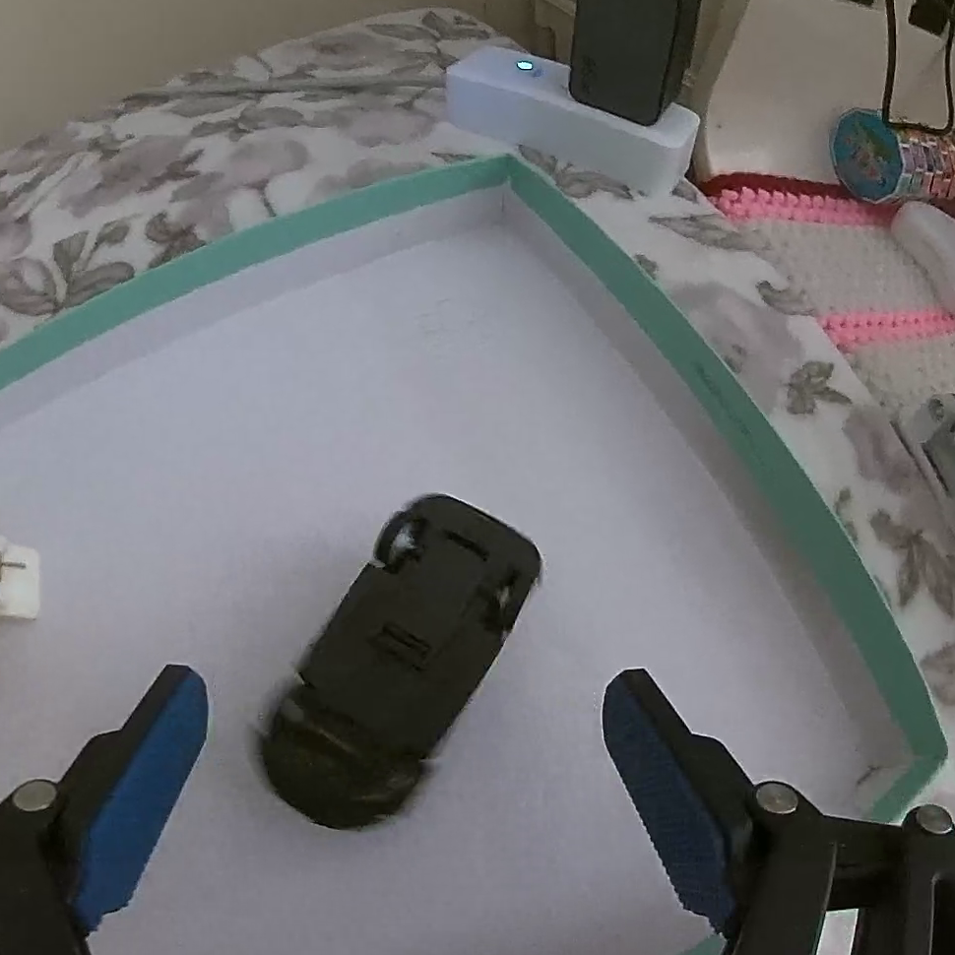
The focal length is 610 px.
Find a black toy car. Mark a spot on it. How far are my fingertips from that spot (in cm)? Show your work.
Where the fingertips would meet: pixel (405, 675), depth ≈ 12.9 cm
Black toy car: pixel (418, 629), depth ≈ 12.0 cm
Ahead = object depth - fingertip depth = 12.0 - 12.9 = -0.9 cm
Right of the fingertips ≈ 0.3 cm
Down from the fingertips ≈ -1.2 cm
Total distance = √(ahead² + right² + down²) = √((-0.9)² + 0.3² + (-1.2)²) = 1.5 cm
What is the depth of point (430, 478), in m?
0.163
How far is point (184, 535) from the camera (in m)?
0.161
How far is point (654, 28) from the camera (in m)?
0.155
